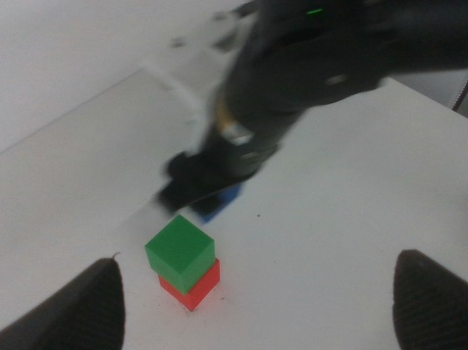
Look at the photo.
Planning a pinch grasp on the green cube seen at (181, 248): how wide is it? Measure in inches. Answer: Approximately 2.6 inches
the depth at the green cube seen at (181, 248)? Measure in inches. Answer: Approximately 17.5 inches
